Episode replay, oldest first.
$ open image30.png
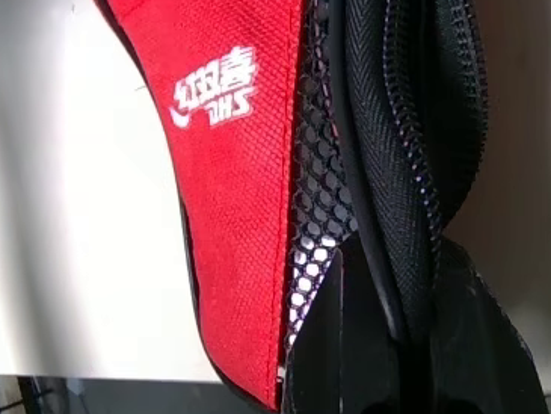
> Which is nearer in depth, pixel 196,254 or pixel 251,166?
Pixel 251,166
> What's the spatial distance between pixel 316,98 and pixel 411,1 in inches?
1.0 inches
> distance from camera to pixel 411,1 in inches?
3.6 inches
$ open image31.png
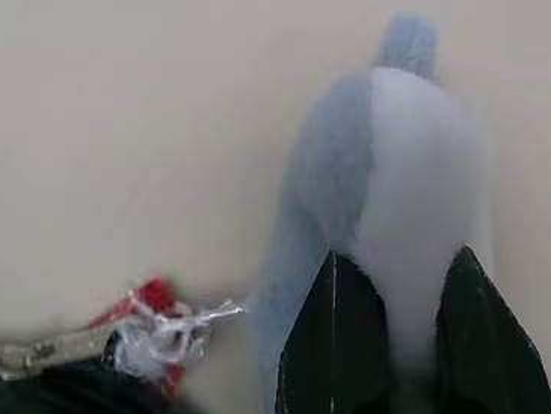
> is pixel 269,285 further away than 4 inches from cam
Yes
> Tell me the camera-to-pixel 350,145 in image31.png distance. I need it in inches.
4.6 inches
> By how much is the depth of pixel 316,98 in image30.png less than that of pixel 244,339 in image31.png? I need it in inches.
1.2 inches
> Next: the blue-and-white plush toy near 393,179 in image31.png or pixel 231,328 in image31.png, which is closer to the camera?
The blue-and-white plush toy near 393,179 in image31.png
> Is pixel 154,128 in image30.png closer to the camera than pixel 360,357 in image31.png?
No
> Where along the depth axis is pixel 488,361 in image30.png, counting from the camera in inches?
3.2 inches
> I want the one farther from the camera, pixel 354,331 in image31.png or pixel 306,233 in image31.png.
Pixel 306,233 in image31.png
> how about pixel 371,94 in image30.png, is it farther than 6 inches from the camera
No
